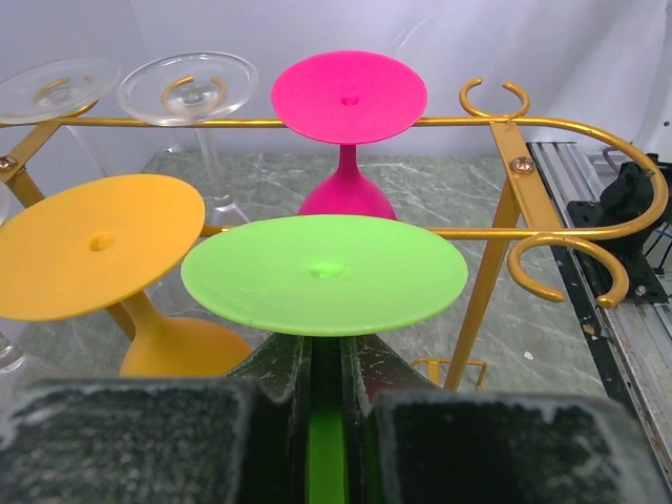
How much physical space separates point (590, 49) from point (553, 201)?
25.2 cm

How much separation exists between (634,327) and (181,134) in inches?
33.21

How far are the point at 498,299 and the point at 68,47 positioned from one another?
26.80 inches

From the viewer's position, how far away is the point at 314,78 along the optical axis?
20.7cm

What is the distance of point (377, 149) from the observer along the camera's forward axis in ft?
2.648

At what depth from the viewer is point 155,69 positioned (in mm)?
220

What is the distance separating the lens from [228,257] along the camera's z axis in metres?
0.115

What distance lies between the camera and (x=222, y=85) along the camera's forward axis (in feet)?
0.700

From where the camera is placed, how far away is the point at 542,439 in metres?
0.033

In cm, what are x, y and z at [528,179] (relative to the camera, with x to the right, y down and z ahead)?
(7.8, -3.0, 16.3)

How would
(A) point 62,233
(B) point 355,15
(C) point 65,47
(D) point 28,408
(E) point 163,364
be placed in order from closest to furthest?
1. (D) point 28,408
2. (A) point 62,233
3. (E) point 163,364
4. (C) point 65,47
5. (B) point 355,15

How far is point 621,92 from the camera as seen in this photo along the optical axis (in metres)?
0.706

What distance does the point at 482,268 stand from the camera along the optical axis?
0.214m

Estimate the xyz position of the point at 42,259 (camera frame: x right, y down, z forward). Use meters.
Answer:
(-0.096, 0.002, 0.133)

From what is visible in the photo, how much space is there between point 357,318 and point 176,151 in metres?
0.858

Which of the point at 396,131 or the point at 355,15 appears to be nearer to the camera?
the point at 396,131

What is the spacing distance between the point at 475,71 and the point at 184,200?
0.694 metres

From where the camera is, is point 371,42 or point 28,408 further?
point 371,42

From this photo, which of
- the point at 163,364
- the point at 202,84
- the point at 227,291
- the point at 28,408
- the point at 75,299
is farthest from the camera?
the point at 202,84

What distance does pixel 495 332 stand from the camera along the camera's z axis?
498 millimetres

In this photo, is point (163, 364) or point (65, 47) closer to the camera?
point (163, 364)

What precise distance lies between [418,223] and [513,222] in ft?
1.521

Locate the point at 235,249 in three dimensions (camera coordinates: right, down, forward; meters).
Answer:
(-0.029, -0.002, 0.120)
